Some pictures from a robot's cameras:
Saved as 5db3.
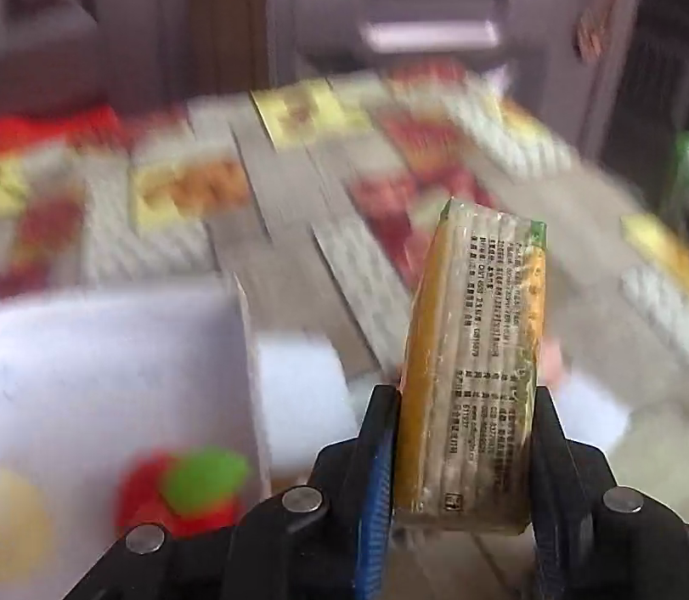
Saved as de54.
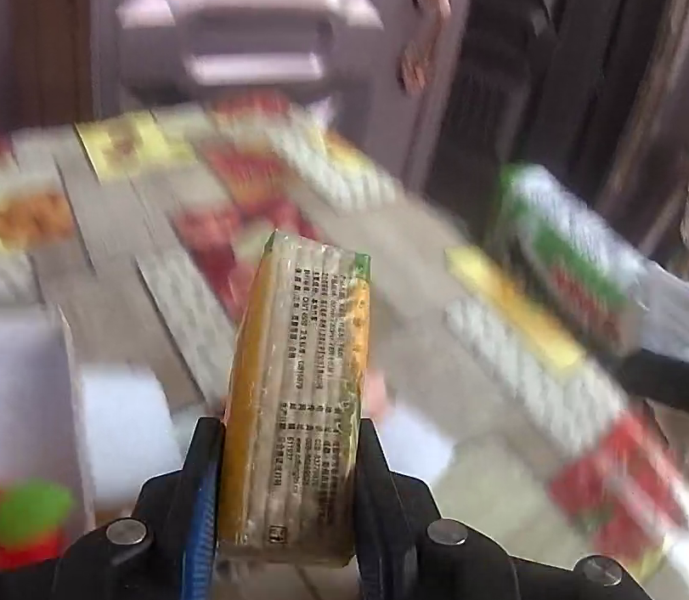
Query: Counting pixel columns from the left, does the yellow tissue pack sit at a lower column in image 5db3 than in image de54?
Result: no
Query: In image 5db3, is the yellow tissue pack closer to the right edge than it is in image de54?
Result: yes
